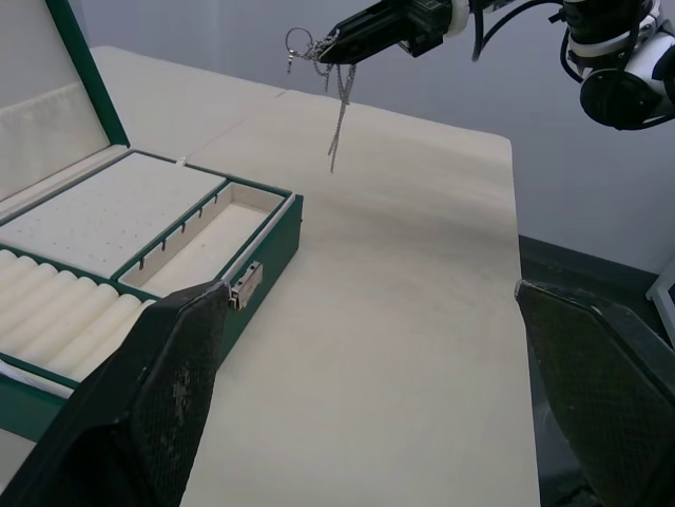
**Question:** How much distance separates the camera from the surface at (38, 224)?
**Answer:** 268 millimeters

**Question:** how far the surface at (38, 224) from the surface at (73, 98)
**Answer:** 125 millimeters

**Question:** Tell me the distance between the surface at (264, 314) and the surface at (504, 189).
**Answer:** 360 millimeters

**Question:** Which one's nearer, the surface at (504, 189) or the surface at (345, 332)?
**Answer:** the surface at (345, 332)

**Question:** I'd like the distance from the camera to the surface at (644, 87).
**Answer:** 338 millimeters

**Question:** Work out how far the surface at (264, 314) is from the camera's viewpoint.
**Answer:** 309 millimeters

